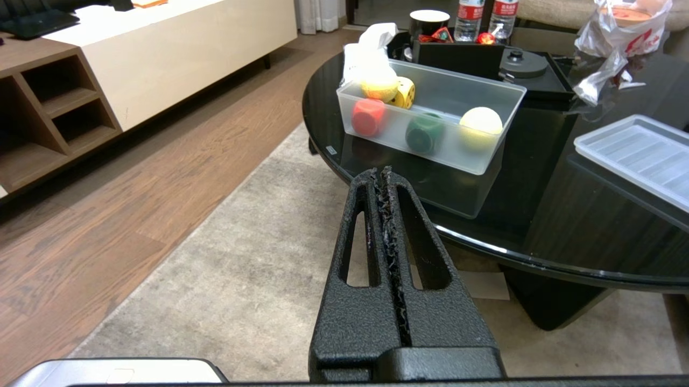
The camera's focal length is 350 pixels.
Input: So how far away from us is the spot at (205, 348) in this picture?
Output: 74 centimeters, roughly.
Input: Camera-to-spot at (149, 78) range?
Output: Estimated at 127 centimeters.
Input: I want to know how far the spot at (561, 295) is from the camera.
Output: The spot at (561, 295) sits about 69 centimeters away.
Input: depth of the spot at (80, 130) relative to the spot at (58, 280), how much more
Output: Looks like 31 centimeters.
